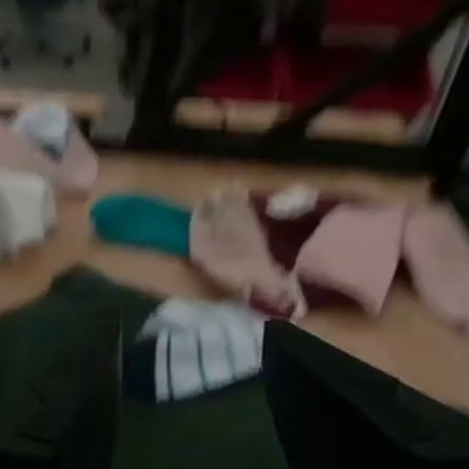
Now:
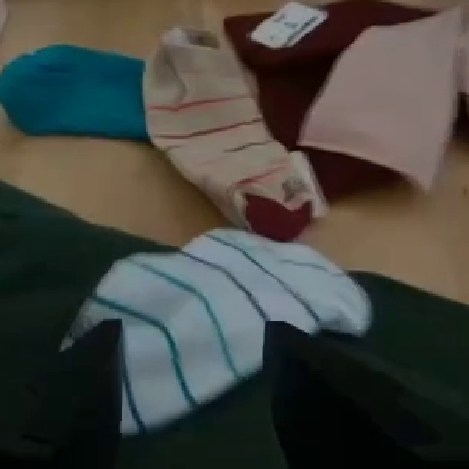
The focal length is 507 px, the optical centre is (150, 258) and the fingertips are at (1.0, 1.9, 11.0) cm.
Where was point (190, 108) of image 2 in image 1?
[221, 239]
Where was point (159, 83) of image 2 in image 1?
[202, 221]
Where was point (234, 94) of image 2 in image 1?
[251, 235]
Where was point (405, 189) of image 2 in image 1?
[361, 309]
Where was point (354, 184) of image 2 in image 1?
[326, 302]
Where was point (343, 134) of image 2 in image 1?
[321, 268]
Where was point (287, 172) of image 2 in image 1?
[282, 285]
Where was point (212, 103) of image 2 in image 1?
[236, 238]
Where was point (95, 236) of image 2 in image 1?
[149, 298]
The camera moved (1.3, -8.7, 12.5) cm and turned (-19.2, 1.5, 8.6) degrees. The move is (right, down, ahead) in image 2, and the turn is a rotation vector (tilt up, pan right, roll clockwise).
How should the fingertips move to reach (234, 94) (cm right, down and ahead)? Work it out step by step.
In image 1: (251, 235)
Lens distortion: small
Without the rotation = (251, 235) rotated by (19.2, -1.5, -8.6) degrees = (226, 41)
Disparity in y = 41 - 94 = -53 px
Pixels from centre = 41 - 258 = -217 px
Depth = (focal length * move down - pixels from centre * move ahead) / disparity = (507 * (-8.7) - (-217) * 12.5) / (-53) = (-4410.9 - (-2712.5)) / (-53) = -1698.4 / (-53) = 32.0 cm
Right of the camera = (x - centre x) * depth / focal length = (234 - 150) * 32.0 / 507 = 5.3 cm
Down from the camera = (y - centre y) * depth / focal length = (94 - 258) * 32.0 / 507 = -10.4 cm
From the fingertips = (right, down, depth) - fingertips = (5.3, -10.4, 32.0) - (1.0, 1.9, 11.0) = (4.3, -12.3, 21.0) cm
Between the fingers? no
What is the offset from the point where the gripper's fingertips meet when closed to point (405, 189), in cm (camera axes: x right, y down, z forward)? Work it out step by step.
In image 1: (361, 309)
Lens distortion: small
Without the rotation = (361, 309) rotated by (19.2, -1.5, -8.6) degrees = (345, 105)
Disparity in y = 105 - 189 = -84 px
Pixels from centre = 105 - 258 = -153 px
Depth = (focal length * move down - pixels from centre * move ahead) / disparity = (507 * (-8.7) - (-153) * 12.5) / (-84) = (-4410.9 - (-1912.5)) / (-84) = -2498.4 / (-84) = 29.7 cm
Right of the camera: about 15.1 cm
Down from the camera: about -4.1 cm
From the fingertips = (right, down, depth) - fingertips = (15.1, -4.1, 29.7) - (1.0, 1.9, 11.0) = (14.1, -6.0, 18.7) cm
Between the fingers? no
